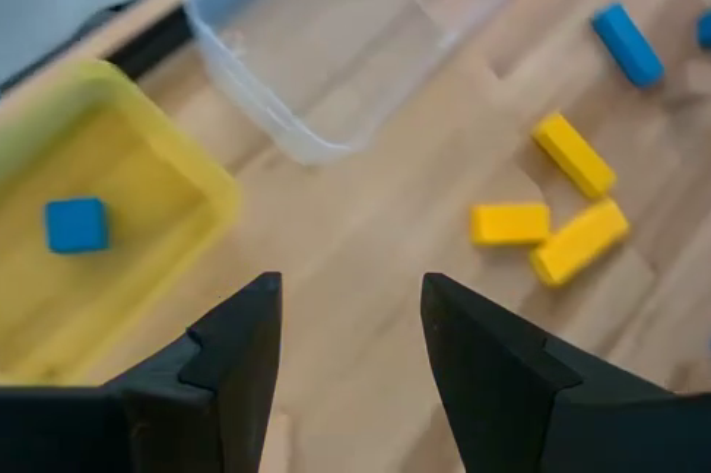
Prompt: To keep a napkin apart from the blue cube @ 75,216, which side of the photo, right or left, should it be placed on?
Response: right

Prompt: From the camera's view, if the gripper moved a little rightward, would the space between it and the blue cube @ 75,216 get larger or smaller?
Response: larger

